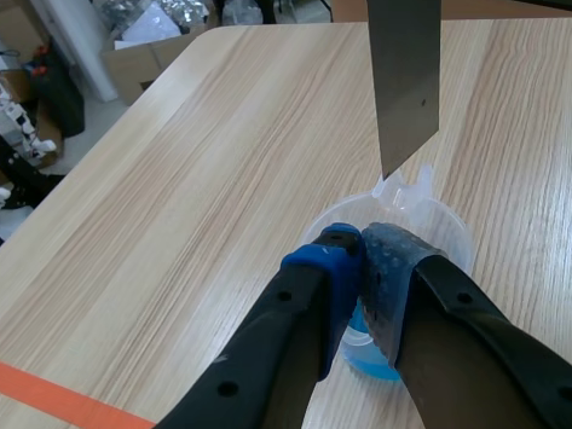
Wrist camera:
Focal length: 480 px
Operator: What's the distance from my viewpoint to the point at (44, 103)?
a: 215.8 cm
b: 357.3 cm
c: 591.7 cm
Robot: a: 215.8 cm
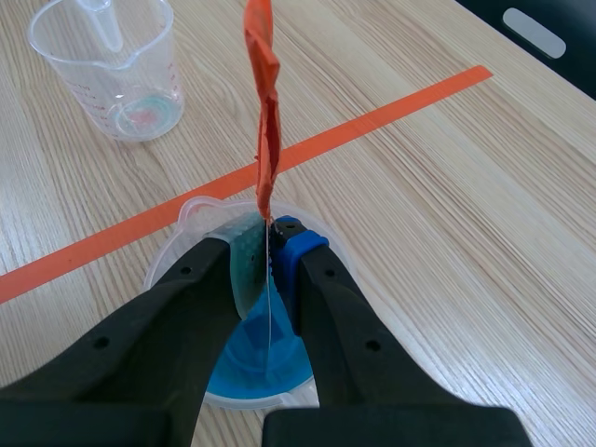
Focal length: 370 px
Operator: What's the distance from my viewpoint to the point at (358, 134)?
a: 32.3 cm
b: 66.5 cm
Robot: a: 32.3 cm
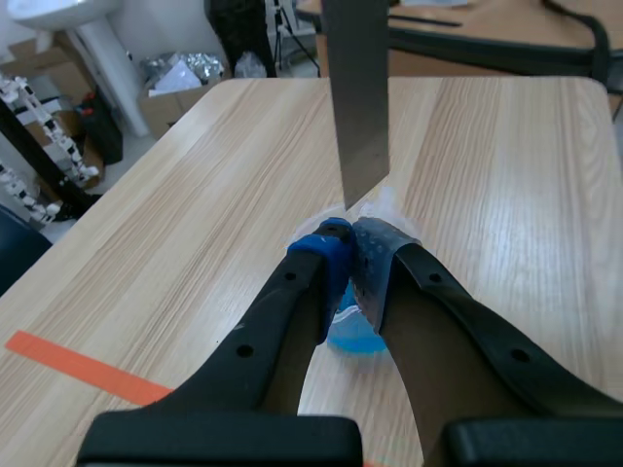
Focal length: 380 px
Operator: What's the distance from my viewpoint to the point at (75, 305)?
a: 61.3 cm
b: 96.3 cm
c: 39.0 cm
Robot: c: 39.0 cm
